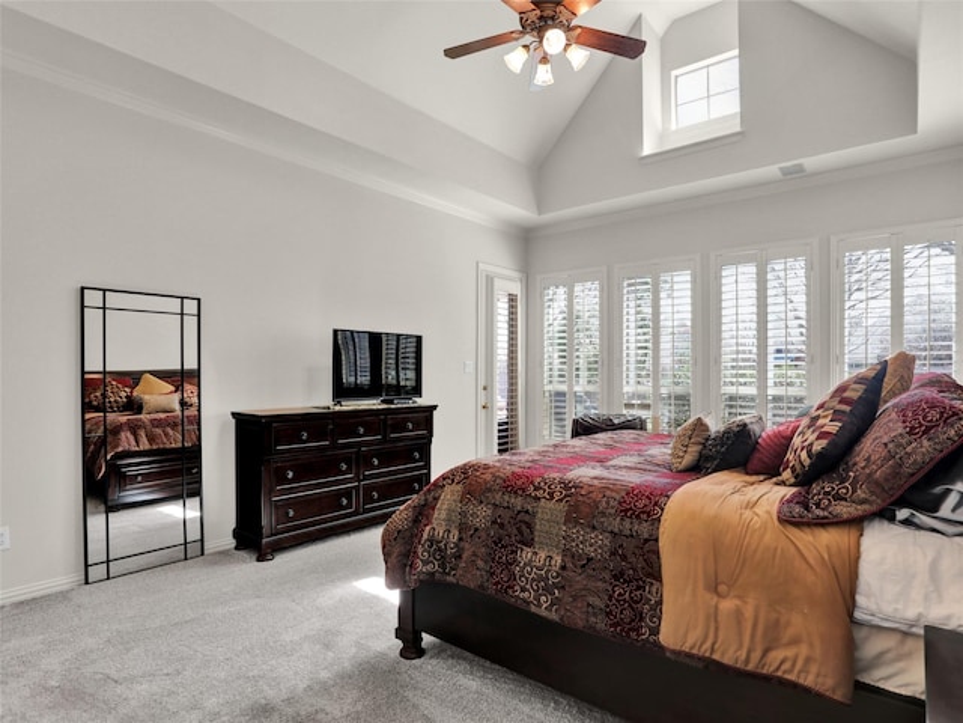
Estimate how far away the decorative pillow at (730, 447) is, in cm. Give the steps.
Edges: (697, 469), (761, 416)
Real size ~ 32.3 cm
Size in pixels = sqrt((761 - 697)**2 + (469 - 416)**2) = 83 px
Focal length ~ 580 px
Depth = focal length * real size / size in pixels = 580 * 32.3 / 83 = 225.7 cm
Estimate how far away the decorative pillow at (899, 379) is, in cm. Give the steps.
Edges: (913, 354), (879, 407)
Real size ~ 22.2 cm
Size in pixels = sqrt((913 - 879)**2 + (407 - 354)**2) = 63 px
Depth = focal length * real size / size in pixels = 580 * 22.2 / 63 = 204.4 cm
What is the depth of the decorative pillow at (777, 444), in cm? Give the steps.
Edges: (795, 418), (768, 477)
Real size ~ 24.0 cm
Size in pixels = sqrt((795 - 768)**2 + (477 - 418)**2) = 65 px
Depth = focal length * real size / size in pixels = 580 * 24.0 / 65 = 214.2 cm
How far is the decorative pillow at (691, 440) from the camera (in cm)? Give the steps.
Edges: (701, 416), (675, 471)
Real size ~ 24.6 cm
Size in pixels = sqrt((701 - 675)**2 + (471 - 416)**2) = 61 px
Depth = focal length * real size / size in pixels = 580 * 24.6 / 61 = 233.9 cm
